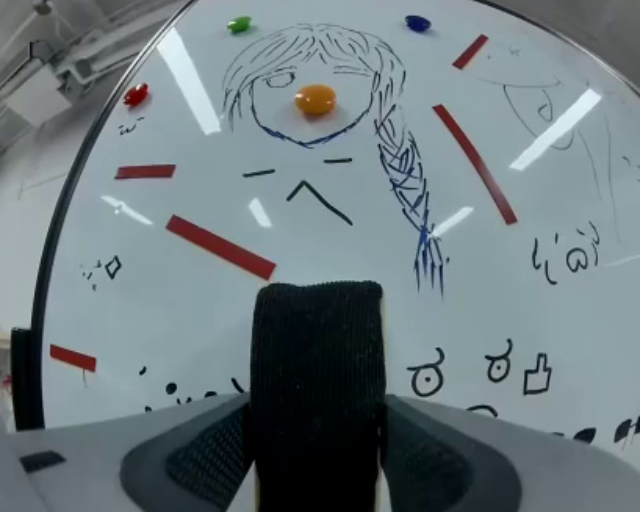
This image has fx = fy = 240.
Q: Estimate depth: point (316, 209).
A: 13.9 centimetres
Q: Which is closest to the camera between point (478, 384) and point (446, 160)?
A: point (478, 384)
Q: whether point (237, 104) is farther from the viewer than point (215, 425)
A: yes
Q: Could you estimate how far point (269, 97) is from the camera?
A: 16.8 centimetres
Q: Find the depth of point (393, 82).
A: 17.1 centimetres
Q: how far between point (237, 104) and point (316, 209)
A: 11.8 centimetres
